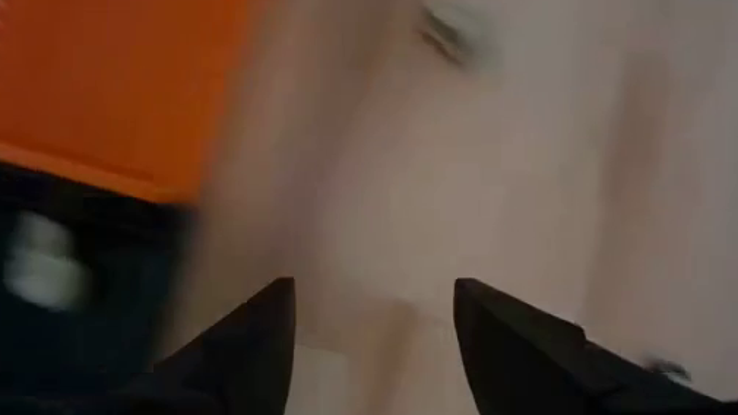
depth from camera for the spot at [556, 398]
6.9 cm from the camera.
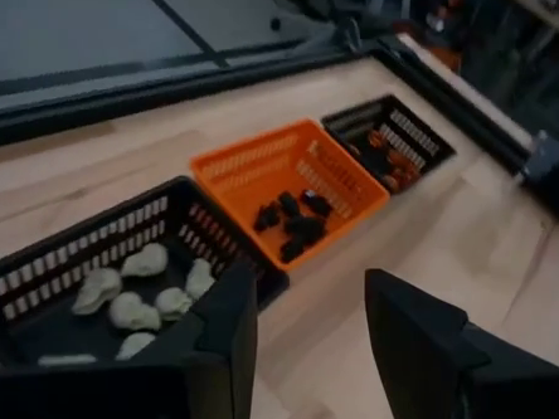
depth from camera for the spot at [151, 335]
27.2 cm from the camera.
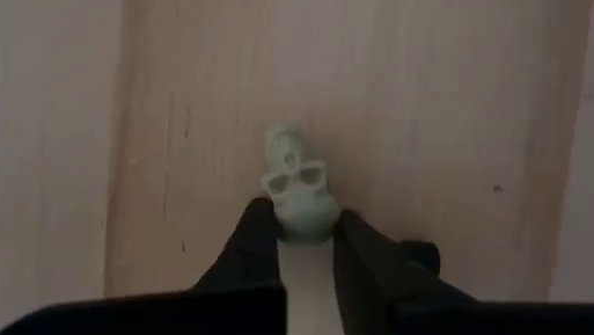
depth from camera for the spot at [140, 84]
10.6 cm from the camera.
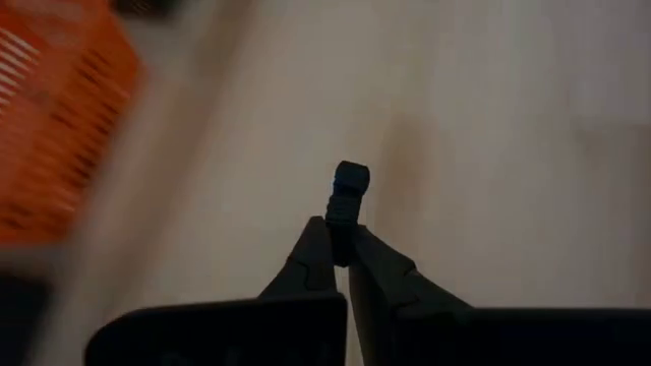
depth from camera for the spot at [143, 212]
19.4 cm from the camera.
